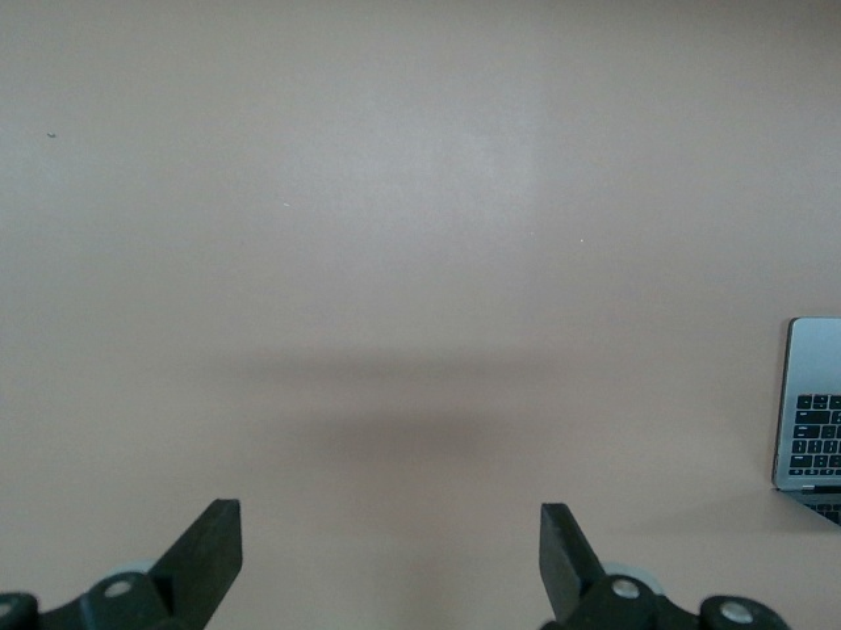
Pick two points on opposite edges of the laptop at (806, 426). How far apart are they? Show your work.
Real size ≈ 23.0 cm
Edge pixels: (806, 318), (806, 505)
Size in the image = 505 - 318 = 187 px
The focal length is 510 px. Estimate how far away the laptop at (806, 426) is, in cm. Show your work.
Distance = focal length × real size / size in the image = 510 × 23.0 / 187 = 62.7 cm
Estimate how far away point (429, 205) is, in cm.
55.8
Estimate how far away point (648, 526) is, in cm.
61.8
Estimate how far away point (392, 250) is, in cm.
56.4
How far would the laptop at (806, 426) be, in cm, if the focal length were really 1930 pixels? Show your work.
Distance = focal length × real size / size in the image = 1930 × 23.0 / 187 = 237.4 cm
